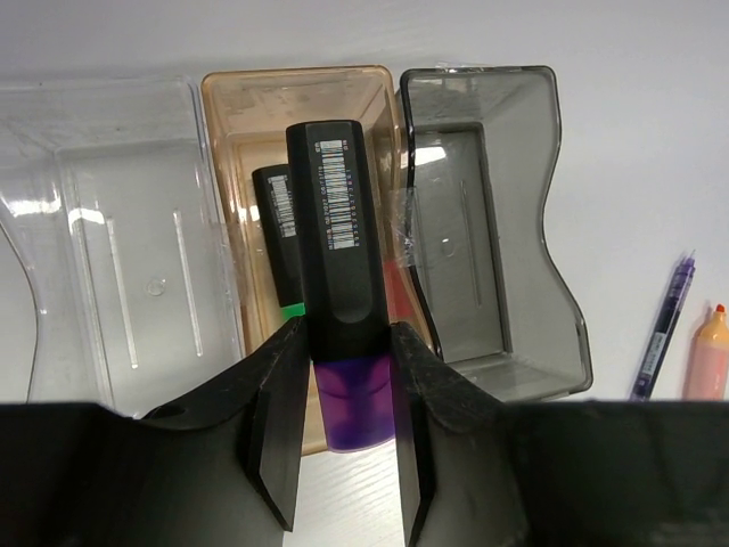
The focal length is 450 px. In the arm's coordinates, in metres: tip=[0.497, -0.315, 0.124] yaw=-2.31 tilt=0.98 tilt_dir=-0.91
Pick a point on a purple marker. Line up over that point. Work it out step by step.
Purple marker: at (343, 284)
Going straight down, the gripper lands at: (350, 328)
Gap right in the image ≈ -0.006 m
Gap up in the image ≈ 0.014 m
Image right, in the arm's axes = (cos(yaw), sin(yaw)) = (cos(-2.31), sin(-2.31)) = (-0.674, -0.739)
Image up, in the arm's axes = (-sin(yaw), cos(yaw)) = (0.739, -0.674)
Move = gap right × image right + gap up × image up = -0.006 × (-0.674, -0.739) + 0.014 × (0.739, -0.674) = (0.014, -0.005) m
Goal = tip + move = (0.497, -0.315) + (0.014, -0.005) = (0.511, -0.320) m
Distance to move = √(0.014² + (-0.005)²) = 0.015 m
Lined up before the move (within 0.02 m)? 0.015 < 0.02, so yes
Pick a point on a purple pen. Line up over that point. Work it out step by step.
Purple pen: at (681, 278)
Going straight down, the gripper lands at: (350, 328)
Gap right in the image ≈ 0.253 m
Gap up in the image ≈ 0.027 m
Image right, in the arm's axes = (cos(yaw), sin(yaw)) = (cos(-2.31), sin(-2.31)) = (-0.674, -0.739)
Image up, in the arm's axes = (-sin(yaw), cos(yaw)) = (0.739, -0.674)
Move = gap right × image right + gap up × image up = 0.253 × (-0.674, -0.739) + 0.027 × (0.739, -0.674) = (-0.151, -0.205) m
Goal = tip + move = (0.497, -0.315) + (-0.151, -0.205) = (0.346, -0.520) m
Distance to move = √((-0.151)² + (-0.205)²) = 0.255 m
Lined up before the move (within 0.02 m)? 0.255 ≥ 0.02, so no
